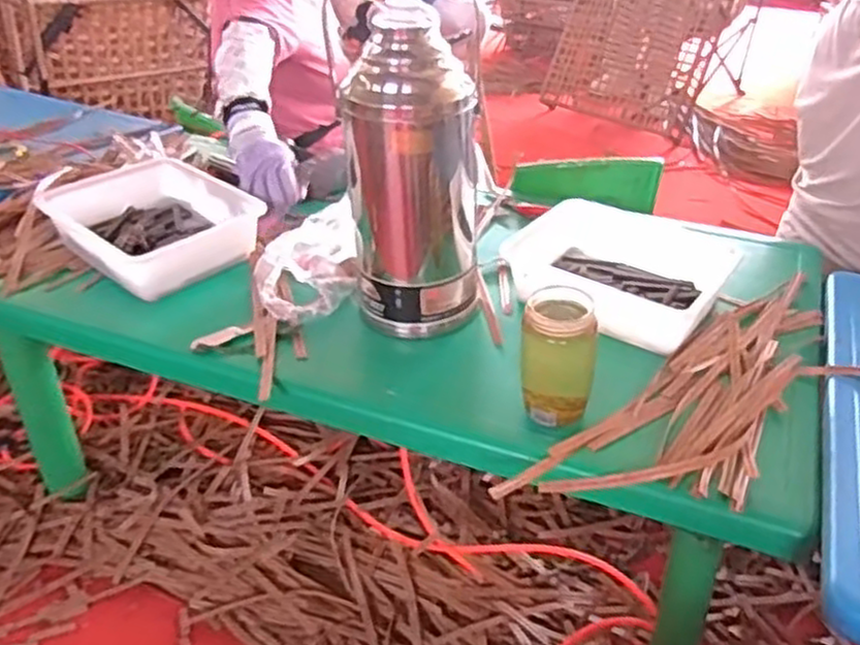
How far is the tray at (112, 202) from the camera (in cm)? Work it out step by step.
Edges: (52, 175), (236, 264)
Physical size ≈ 28.7 cm
Size in pixels = √((236 - 52)² + (264 - 175)²) = 204 px
Focal length ≈ 750 px
Depth = focal length · physical size / size in pixels = 750 · 28.7 / 204 = 105.5 cm
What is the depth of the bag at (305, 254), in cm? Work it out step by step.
Edges: (348, 197), (279, 322)
Physical size ≈ 18.4 cm
Size in pixels = √((348 - 279)² + (322 - 197)²) = 143 px
Depth = focal length · physical size / size in pixels = 750 · 18.4 / 143 = 96.5 cm
